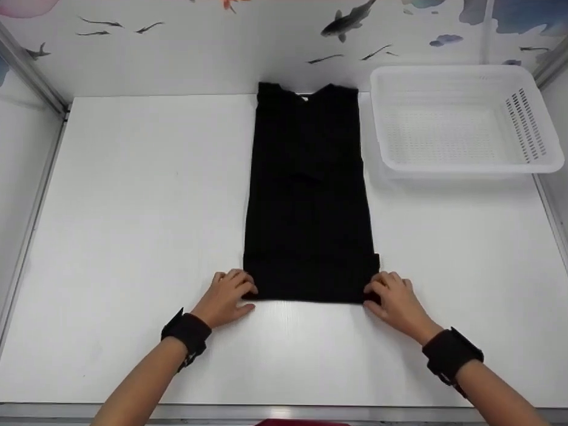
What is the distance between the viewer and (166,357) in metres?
0.452

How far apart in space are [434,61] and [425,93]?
70mm

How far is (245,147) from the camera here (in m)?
0.765

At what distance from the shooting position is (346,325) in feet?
2.036

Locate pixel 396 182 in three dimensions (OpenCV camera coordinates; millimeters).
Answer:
(253, -68, 751)

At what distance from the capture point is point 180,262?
649 mm

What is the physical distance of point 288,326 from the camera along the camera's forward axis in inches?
23.99

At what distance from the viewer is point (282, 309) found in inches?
24.66

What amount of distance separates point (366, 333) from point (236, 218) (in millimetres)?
345

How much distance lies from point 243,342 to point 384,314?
25.8 centimetres

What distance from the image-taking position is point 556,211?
2.593 feet

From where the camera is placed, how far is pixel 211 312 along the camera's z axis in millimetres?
539

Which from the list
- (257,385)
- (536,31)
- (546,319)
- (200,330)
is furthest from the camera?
(536,31)

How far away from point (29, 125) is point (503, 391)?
1038mm

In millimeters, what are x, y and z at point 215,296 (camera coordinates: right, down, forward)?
(-122, 147, 563)

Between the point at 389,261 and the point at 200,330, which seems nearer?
the point at 200,330

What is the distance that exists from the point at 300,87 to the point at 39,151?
678 millimetres

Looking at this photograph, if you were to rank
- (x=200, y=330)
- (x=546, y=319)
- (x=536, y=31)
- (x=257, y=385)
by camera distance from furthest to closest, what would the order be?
(x=536, y=31)
(x=546, y=319)
(x=257, y=385)
(x=200, y=330)

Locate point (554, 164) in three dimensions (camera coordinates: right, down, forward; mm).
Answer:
(514, -93, 656)

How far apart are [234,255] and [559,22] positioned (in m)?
0.822

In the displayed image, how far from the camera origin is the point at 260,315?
61.7 cm

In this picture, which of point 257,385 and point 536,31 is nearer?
point 257,385

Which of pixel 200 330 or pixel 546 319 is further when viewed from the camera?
pixel 546 319
